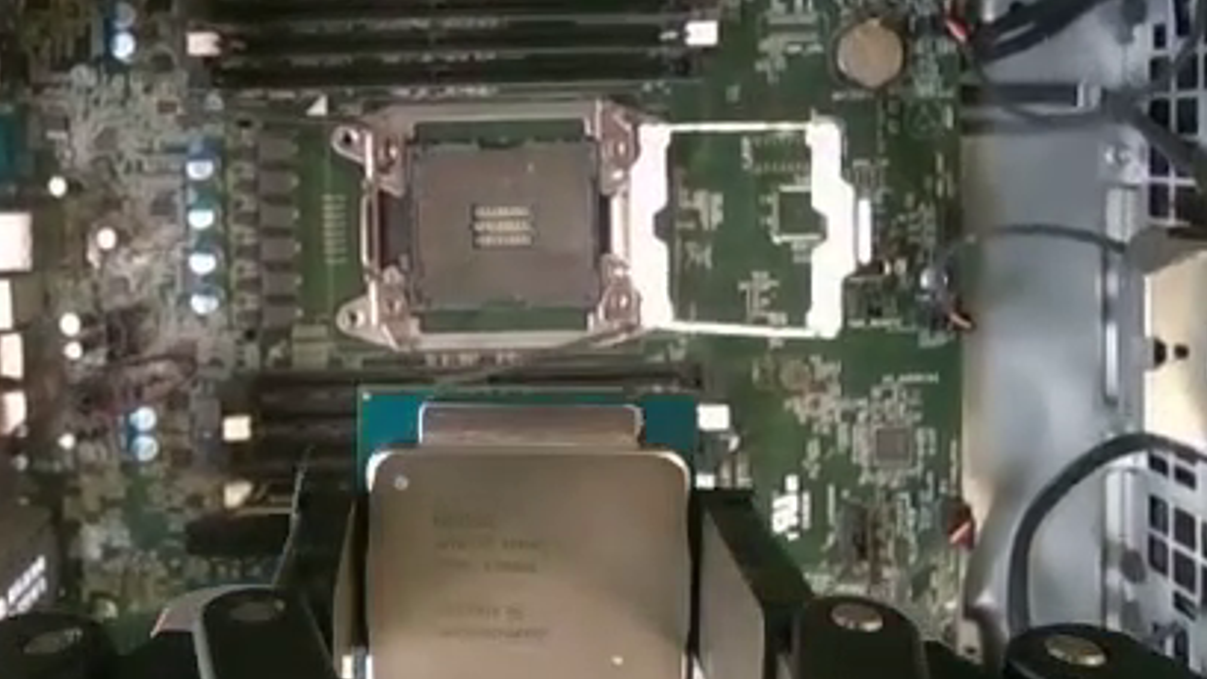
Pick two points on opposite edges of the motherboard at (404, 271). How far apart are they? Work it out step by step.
True span ~ 27.6 cm
Edges: (46, 273), (937, 270)
Apparent span = sqrt((937 - 46)**2 + (273 - 270)**2) = 891 px
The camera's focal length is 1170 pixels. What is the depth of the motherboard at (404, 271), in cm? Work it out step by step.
Depth = focal length * true span / apparent span = 1170 * 27.6 / 891 = 36.2 cm
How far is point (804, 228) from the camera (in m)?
0.361
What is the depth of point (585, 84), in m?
0.358
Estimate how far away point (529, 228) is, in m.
0.359
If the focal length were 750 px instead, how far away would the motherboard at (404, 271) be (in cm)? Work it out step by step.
Depth = focal length * true span / apparent span = 750 * 27.6 / 891 = 23.2 cm
